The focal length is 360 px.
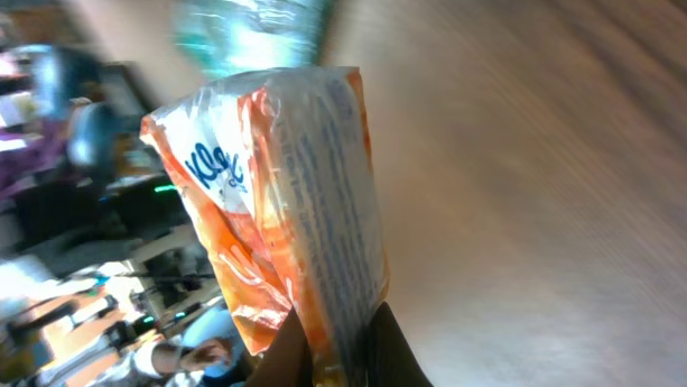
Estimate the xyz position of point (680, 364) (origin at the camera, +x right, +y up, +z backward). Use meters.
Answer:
(0.108, -0.055, -0.119)

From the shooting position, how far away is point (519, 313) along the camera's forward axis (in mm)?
157

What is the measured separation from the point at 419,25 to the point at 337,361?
4.77 inches

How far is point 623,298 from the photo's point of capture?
12.4 centimetres

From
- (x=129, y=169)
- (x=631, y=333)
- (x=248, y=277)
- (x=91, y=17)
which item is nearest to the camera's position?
(x=248, y=277)

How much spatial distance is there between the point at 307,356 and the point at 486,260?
11.2 cm

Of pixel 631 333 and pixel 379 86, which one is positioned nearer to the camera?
pixel 631 333

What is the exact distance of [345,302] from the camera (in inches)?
3.00

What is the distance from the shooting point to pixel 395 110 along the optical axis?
164 mm

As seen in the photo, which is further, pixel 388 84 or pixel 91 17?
pixel 91 17

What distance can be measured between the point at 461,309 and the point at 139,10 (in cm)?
38.5

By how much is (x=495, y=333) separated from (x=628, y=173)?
0.316 feet

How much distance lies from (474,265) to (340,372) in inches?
4.25

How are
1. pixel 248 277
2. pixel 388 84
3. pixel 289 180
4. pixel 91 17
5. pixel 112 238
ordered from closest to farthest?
pixel 289 180 → pixel 248 277 → pixel 388 84 → pixel 112 238 → pixel 91 17

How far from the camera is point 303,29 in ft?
0.572

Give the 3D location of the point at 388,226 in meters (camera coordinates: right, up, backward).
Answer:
(0.024, -0.018, -0.199)

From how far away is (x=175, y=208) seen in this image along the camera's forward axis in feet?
1.301

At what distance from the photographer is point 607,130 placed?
0.108 metres

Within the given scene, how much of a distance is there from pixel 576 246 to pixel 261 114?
0.121 meters

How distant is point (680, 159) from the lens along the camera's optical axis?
9.9cm

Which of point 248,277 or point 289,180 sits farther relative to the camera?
point 248,277

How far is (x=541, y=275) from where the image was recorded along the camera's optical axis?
0.143m

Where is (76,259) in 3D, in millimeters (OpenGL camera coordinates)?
(-256, -64, -341)
